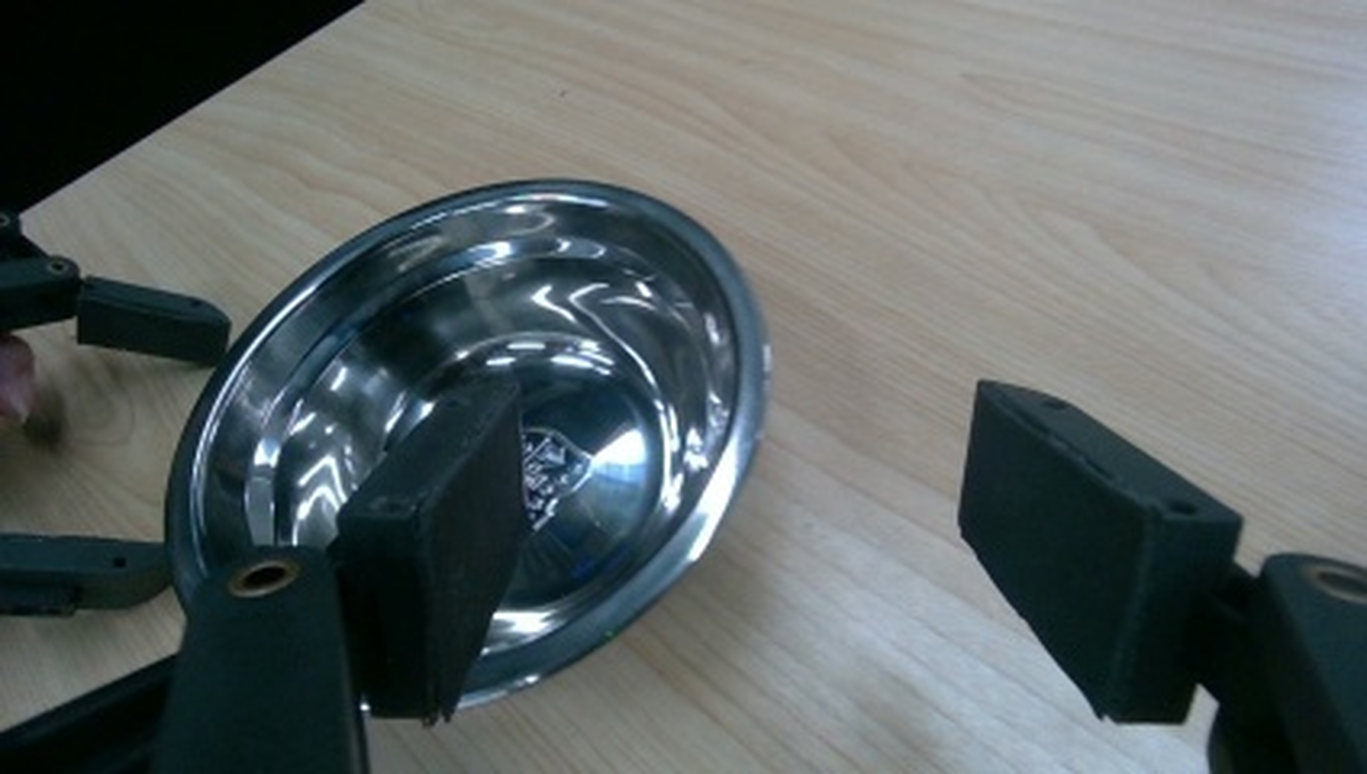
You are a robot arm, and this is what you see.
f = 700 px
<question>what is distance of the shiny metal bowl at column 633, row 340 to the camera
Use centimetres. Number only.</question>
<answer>19.1</answer>
